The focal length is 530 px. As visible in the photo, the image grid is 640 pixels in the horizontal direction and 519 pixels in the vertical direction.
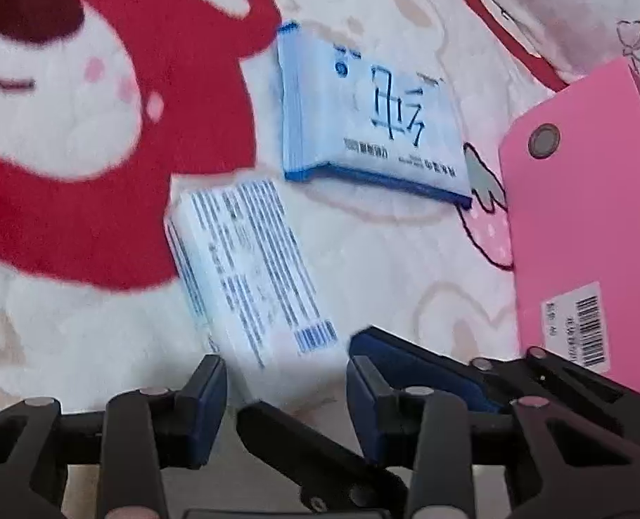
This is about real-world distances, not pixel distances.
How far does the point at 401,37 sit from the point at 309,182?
146 millimetres

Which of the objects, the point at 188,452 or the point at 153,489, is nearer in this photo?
the point at 153,489

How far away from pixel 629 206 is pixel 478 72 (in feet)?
0.534

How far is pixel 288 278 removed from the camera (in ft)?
0.578

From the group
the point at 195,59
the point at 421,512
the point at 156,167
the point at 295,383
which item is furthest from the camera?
the point at 195,59

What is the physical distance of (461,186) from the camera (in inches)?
11.09

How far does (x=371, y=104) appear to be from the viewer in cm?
24.6

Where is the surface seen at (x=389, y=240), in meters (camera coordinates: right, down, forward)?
(0.034, -0.009, 0.250)

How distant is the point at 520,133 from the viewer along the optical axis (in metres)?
0.330

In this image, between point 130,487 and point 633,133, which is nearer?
point 130,487

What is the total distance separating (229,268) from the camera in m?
0.166

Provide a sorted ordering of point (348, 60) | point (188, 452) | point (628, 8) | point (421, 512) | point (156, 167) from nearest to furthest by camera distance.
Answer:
point (421, 512) < point (188, 452) < point (156, 167) < point (348, 60) < point (628, 8)

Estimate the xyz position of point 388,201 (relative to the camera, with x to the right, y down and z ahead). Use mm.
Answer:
(34, -29, 260)

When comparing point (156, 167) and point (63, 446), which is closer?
point (63, 446)

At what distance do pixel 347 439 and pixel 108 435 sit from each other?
0.424 feet

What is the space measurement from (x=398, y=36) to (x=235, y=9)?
4.74 inches

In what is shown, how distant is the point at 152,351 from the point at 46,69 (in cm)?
10.9

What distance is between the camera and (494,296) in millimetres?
288

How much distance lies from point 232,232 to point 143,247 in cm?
3.1

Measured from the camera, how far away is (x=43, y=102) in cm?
16.1

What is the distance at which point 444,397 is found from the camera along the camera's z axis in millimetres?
101

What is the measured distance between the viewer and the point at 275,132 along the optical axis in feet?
0.749

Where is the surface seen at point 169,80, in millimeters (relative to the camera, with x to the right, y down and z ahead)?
(-60, -73, 199)
